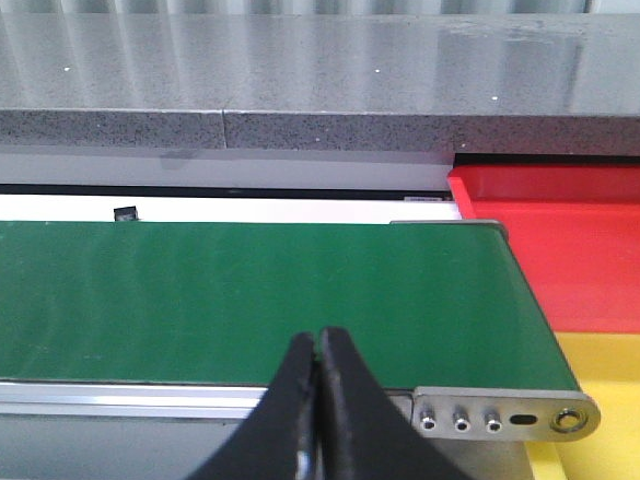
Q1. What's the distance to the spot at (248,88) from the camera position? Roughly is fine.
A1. About 58 centimetres.

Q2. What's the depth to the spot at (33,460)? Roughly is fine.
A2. About 28 centimetres.

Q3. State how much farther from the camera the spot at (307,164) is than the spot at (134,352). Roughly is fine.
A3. About 28 centimetres.

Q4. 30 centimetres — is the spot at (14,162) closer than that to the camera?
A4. No.

